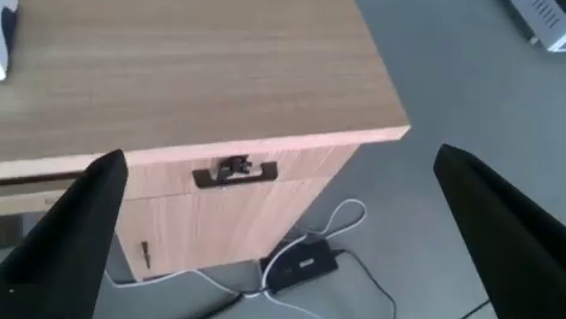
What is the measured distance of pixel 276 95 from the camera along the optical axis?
43.8 centimetres

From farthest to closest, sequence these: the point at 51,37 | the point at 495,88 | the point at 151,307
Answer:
the point at 495,88 > the point at 151,307 > the point at 51,37

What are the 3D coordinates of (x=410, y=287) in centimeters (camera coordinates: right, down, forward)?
(37.9, 38.7, 119.8)

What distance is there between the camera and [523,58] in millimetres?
1836

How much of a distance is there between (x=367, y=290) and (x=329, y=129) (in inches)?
33.50

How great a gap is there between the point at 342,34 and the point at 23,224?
2.879 ft

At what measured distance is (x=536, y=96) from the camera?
1.749 meters

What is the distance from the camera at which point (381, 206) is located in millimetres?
1284

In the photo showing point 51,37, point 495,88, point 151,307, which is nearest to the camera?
point 51,37

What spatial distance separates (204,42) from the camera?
441 millimetres

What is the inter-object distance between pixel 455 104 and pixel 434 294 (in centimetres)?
76.7

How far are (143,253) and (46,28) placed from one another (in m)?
0.435

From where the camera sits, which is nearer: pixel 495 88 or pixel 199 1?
pixel 199 1

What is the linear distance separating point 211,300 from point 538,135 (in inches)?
56.83

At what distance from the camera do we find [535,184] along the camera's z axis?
1.524 metres

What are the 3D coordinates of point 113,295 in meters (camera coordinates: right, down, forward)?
(-0.438, 0.351, 0.948)

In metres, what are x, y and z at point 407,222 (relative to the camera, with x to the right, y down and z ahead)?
(0.395, 0.203, 1.290)

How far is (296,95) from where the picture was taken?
44.5 cm

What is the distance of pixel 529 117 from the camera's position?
5.524 feet

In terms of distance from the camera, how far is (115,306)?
0.946 metres

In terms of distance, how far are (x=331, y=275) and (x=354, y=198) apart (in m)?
0.266

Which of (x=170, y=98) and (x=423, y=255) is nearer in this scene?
(x=170, y=98)
